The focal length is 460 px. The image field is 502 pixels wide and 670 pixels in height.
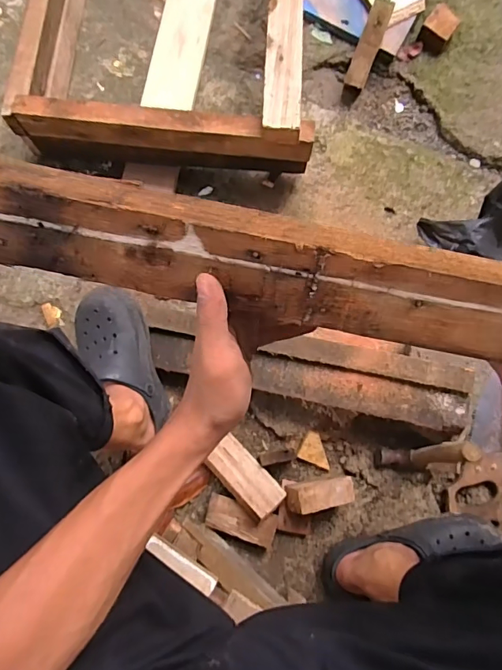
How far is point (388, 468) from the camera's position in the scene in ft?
2.61

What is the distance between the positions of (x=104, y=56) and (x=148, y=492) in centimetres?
93.7

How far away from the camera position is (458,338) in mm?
313

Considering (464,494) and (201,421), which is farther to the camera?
(464,494)

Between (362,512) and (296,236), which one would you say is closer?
(296,236)

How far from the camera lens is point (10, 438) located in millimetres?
354

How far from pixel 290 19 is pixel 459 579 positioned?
2.727 ft

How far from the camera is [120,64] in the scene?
0.93 metres

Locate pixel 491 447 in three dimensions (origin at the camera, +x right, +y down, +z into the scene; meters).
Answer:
(0.427, 0.199, 0.817)

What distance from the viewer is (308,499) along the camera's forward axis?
718 millimetres

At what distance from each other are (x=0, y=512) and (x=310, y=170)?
779 mm

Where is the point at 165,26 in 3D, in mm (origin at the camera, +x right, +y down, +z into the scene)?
(-175, -628, 938)

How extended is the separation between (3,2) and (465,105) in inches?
38.41

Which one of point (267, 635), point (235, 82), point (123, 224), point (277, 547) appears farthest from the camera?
point (235, 82)

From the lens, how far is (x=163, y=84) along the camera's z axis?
0.91m

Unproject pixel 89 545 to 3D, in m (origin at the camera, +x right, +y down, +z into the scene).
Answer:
(-0.110, 0.143, 0.312)

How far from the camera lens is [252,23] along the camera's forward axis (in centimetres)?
95.8

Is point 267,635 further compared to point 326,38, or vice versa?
point 326,38

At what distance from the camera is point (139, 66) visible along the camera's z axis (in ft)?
3.06

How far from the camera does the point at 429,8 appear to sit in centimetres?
98.2

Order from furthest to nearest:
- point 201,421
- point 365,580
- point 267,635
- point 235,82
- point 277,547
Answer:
point 235,82 > point 277,547 > point 365,580 > point 267,635 > point 201,421

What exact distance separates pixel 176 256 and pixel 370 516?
65.6 centimetres

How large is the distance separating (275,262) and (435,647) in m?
0.36
